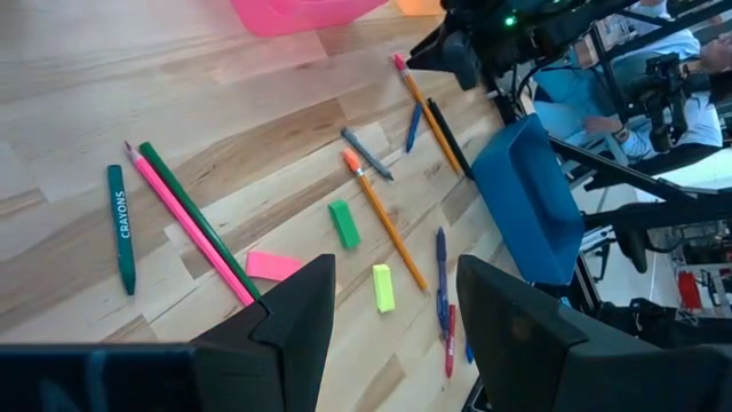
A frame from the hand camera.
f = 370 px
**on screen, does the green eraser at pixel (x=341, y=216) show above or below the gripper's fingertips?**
above

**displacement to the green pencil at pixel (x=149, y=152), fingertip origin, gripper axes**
172 millimeters to the left, 2 millimeters up and 171 millimeters forward

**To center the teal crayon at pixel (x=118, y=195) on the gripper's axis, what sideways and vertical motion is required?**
181 millimeters to the left and 21 millimeters down

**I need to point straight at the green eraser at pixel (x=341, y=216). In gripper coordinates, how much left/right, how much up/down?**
39 millimeters to the left and 82 millimeters down

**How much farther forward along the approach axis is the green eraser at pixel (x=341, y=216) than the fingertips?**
259 millimeters

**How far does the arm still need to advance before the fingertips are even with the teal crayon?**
141 millimeters

